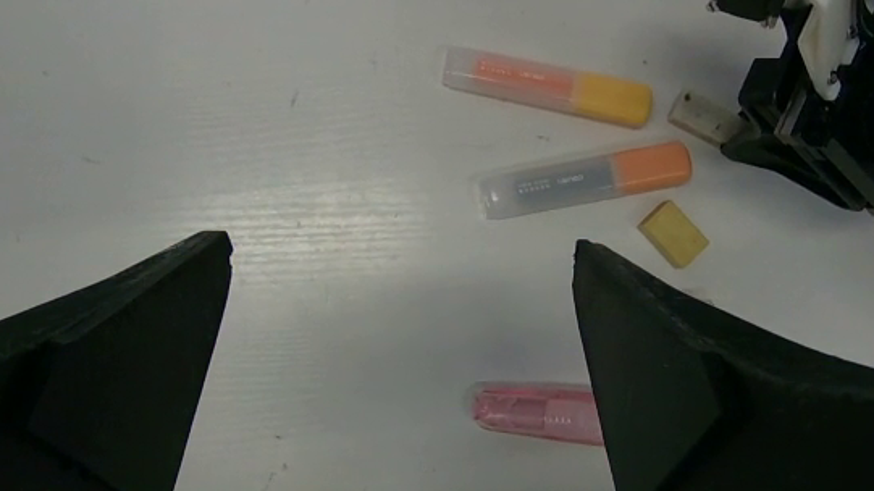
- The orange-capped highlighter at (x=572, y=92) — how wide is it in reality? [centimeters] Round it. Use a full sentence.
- The orange-capped highlighter at (x=572, y=92) has a width of 2 centimeters.
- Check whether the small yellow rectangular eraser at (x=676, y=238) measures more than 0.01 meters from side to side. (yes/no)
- Yes
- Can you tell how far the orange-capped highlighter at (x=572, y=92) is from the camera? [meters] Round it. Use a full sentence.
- Measured from the camera, the orange-capped highlighter at (x=572, y=92) is 0.35 meters away.
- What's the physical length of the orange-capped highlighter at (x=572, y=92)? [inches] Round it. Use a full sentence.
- Measured end to end, the orange-capped highlighter at (x=572, y=92) is approximately 5 inches.
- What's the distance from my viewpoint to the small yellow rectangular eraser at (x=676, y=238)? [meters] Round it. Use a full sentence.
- The small yellow rectangular eraser at (x=676, y=238) appears at a camera distance of 0.35 meters.
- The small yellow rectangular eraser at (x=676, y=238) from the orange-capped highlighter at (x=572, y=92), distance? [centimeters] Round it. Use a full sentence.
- Measured point to point, the small yellow rectangular eraser at (x=676, y=238) and the orange-capped highlighter at (x=572, y=92) are 10 centimeters apart.
